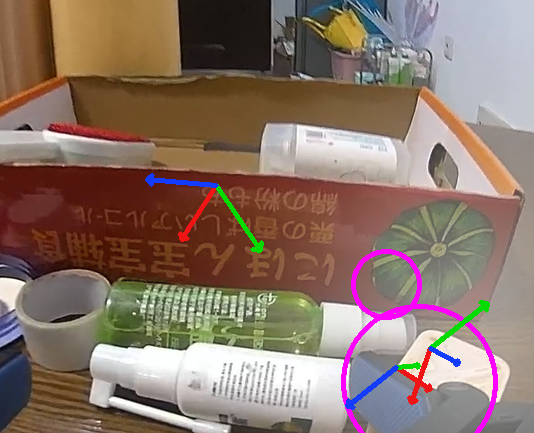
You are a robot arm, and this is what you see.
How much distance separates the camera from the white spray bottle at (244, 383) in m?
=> Approximately 0.159 meters.
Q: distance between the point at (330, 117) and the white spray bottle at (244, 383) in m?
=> Approximately 0.303 meters.
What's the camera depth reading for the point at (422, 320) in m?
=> Approximately 0.232 meters.
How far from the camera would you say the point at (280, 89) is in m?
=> Approximately 0.412 meters.
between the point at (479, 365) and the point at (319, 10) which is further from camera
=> The point at (319, 10).
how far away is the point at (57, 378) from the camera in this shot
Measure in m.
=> Approximately 0.185 meters.
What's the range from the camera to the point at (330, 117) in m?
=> Approximately 0.419 meters.
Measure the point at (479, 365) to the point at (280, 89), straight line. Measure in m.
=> Approximately 0.306 meters.
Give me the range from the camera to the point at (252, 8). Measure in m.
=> Approximately 4.283 meters.
